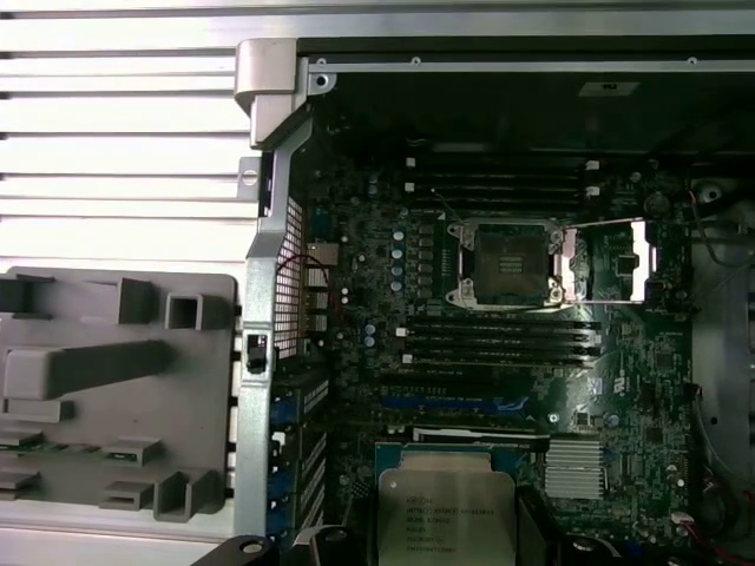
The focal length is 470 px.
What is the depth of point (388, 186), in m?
0.384
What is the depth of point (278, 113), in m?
0.246
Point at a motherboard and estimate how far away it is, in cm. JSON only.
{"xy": [501, 305], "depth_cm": 37.3}
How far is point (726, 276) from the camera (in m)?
0.375
